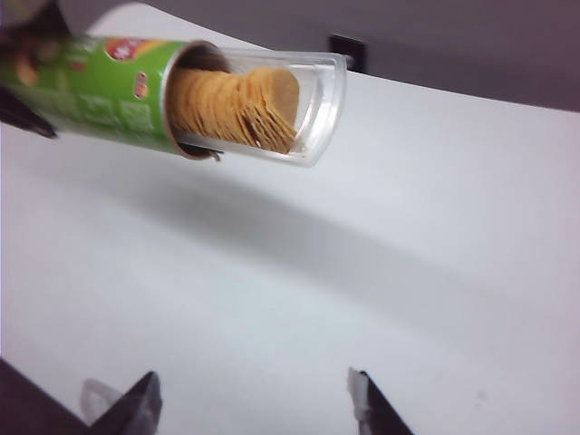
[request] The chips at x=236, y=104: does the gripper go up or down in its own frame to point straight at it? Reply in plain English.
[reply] You'd move up.
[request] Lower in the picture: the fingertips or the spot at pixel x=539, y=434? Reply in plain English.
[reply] In the picture, the spot at pixel x=539, y=434 appears lower than the fingertips.
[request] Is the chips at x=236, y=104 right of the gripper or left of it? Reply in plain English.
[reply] I'm going with left.
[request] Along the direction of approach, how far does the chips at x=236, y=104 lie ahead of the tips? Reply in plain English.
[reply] Estimated 5.7 in.
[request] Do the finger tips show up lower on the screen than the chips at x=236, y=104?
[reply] Yes.
